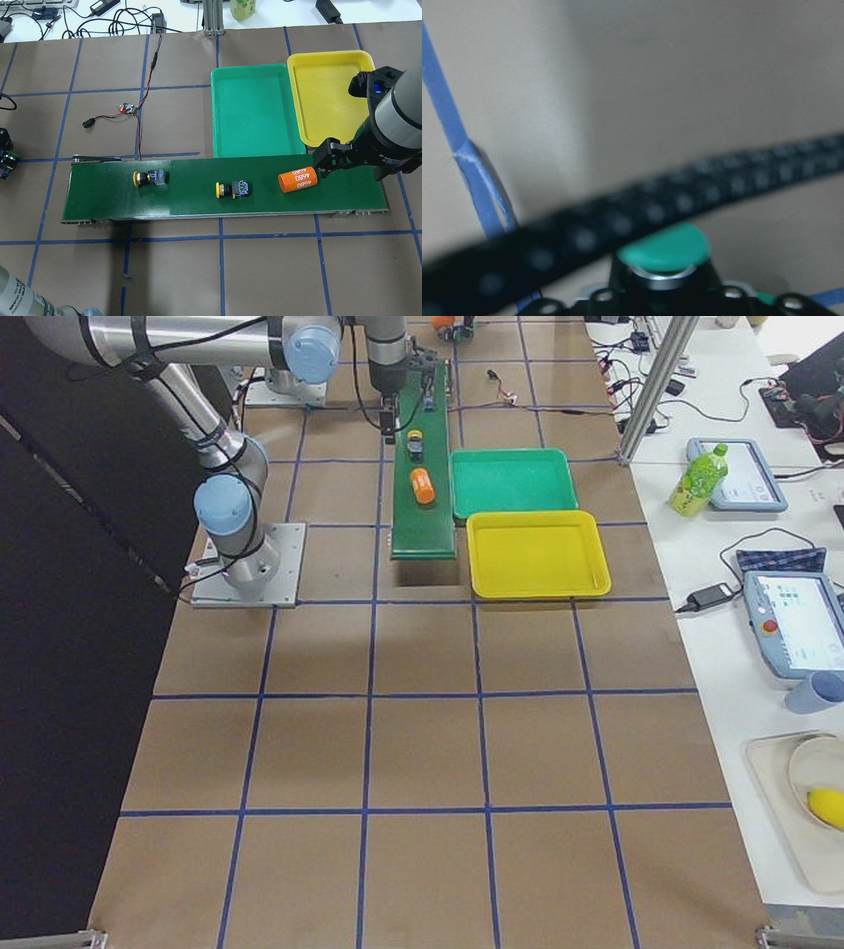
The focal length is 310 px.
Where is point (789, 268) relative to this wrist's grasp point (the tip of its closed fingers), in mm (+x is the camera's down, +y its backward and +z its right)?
(1, -3, 70)

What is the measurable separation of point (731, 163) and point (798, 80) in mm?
49

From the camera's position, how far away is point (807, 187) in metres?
0.153

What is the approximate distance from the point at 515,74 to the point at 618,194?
0.244 feet

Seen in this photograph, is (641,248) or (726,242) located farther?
(726,242)

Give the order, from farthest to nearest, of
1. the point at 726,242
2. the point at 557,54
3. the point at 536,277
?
the point at 726,242
the point at 557,54
the point at 536,277

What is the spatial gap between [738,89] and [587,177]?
8.3 centimetres

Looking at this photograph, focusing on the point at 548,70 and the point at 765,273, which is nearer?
the point at 548,70

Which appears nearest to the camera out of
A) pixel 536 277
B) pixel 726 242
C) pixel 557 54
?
pixel 536 277

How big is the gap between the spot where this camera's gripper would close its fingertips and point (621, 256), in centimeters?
3.2

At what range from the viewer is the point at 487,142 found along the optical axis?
5.82 inches

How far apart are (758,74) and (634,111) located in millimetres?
60

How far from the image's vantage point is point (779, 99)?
144mm

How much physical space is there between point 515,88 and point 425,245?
9.7cm

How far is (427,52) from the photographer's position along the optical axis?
0.139 m

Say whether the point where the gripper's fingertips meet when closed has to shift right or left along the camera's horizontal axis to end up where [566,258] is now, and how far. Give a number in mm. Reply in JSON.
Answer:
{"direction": "left", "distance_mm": 40}

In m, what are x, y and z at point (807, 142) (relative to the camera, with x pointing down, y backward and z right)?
(-0.008, -0.148, 0.084)

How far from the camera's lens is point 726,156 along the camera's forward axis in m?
0.150

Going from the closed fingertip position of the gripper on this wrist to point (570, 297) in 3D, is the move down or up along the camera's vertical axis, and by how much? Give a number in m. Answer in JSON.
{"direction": "down", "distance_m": 0.019}

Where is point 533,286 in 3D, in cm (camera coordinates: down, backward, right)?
(4.9, -11.8, -3.9)

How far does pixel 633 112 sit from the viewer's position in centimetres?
14.5

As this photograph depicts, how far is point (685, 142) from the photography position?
0.148 meters

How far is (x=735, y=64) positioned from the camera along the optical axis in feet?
0.461

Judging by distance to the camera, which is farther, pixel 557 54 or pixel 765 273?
pixel 765 273

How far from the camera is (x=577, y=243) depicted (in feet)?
0.415

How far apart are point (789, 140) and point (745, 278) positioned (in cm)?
7.7

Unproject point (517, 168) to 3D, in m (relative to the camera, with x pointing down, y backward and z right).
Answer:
(0.004, -0.151, -0.058)
